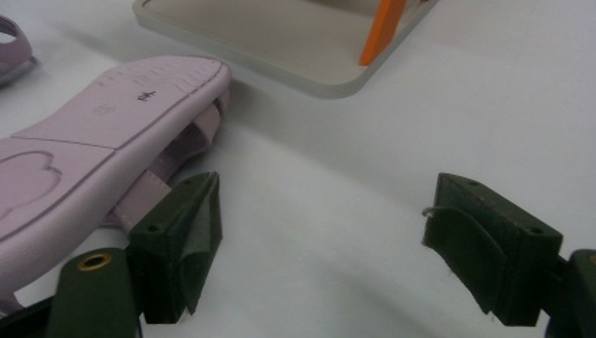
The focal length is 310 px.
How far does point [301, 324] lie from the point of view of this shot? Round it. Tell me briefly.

13 centimetres or so.

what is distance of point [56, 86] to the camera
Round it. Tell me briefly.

About 24 centimetres from the camera.

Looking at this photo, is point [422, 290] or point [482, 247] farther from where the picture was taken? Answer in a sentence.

Point [422, 290] is further away.

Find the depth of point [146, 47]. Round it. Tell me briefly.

27 centimetres, roughly.

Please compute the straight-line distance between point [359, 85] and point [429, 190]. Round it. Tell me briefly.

Best guess: 9 centimetres.

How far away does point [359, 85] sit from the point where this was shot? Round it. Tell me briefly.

Somewhere near 21 centimetres.

